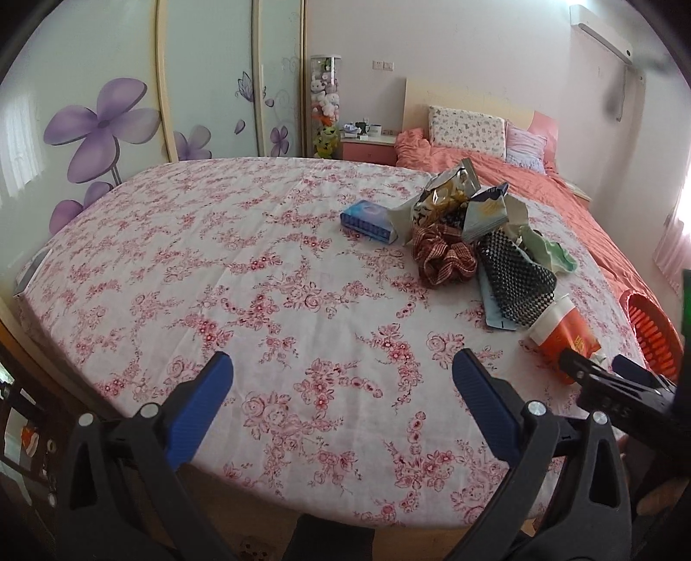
Prompt: How far from the camera would you say the point at (549, 165) is? (Unit: centimetres) Reply in plain English.
Response: Roughly 166 cm.

Prompt: Which object has the greater depth, the point at (527, 153) or the point at (260, 338)? Reply in plain English.
Response: The point at (527, 153) is the farther one.

Prompt: Estimate the camera's range to the point at (326, 269). (Unit: centimetres) Reply in plain English.
Response: Close to 27 cm.

